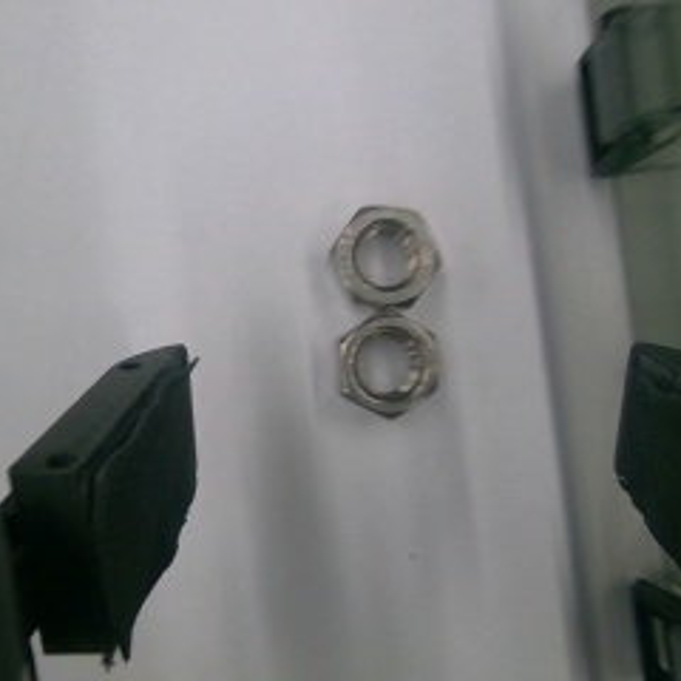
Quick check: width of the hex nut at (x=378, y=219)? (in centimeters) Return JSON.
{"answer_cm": 2.2}
